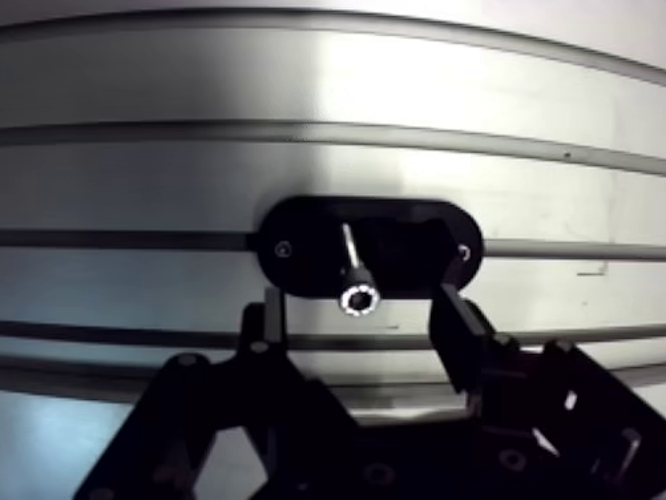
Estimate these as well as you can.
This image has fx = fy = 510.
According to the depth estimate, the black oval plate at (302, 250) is 220 mm from the camera.
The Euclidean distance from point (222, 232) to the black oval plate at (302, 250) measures 38 mm.
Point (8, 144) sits 201 mm from the camera.
